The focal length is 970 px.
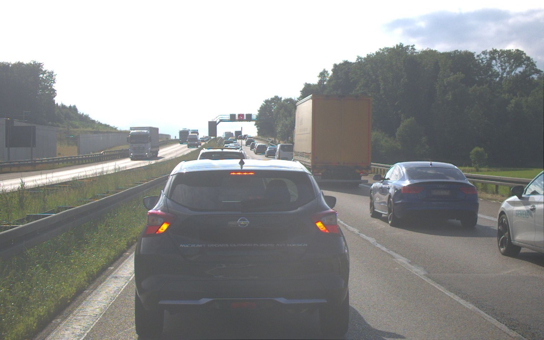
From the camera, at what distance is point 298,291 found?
738 centimetres

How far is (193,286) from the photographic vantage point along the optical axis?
296 inches

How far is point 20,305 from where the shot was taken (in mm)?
8261

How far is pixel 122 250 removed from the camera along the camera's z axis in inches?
552

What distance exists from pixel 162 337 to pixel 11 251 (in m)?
2.93

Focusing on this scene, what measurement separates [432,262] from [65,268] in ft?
17.8

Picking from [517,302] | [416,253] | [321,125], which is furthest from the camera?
[321,125]

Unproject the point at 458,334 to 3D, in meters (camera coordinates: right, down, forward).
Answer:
(1.59, 1.41, 8.22)

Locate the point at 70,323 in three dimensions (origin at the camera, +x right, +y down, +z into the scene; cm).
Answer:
(-178, 139, 869)

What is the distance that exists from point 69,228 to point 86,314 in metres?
3.92

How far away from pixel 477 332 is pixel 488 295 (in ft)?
7.03

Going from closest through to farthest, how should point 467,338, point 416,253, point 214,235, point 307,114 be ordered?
point 214,235, point 467,338, point 416,253, point 307,114

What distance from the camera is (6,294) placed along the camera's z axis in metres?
8.14

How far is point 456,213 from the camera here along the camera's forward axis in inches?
773

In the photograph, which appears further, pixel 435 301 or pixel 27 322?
pixel 435 301

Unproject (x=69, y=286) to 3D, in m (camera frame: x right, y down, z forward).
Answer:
(-2.09, 1.24, 10.09)

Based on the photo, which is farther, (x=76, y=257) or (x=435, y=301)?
(x=76, y=257)

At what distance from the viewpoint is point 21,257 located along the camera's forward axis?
986 centimetres

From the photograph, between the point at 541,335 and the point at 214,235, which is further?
the point at 541,335

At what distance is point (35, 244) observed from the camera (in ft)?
35.3

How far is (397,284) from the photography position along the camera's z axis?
1148cm

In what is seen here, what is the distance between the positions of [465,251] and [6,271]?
8.56 metres

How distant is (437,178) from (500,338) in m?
11.7
